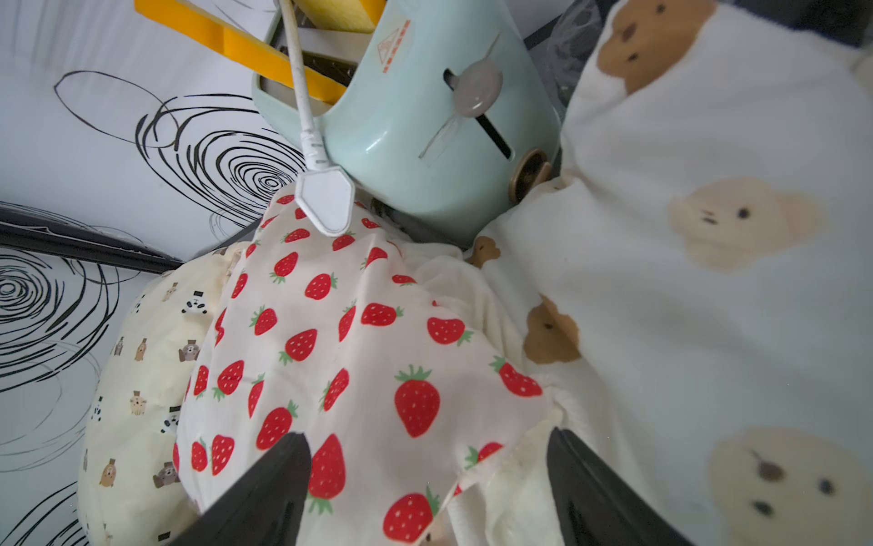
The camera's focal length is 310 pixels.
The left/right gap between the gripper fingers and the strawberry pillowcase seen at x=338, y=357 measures 4.3 centimetres to the left.
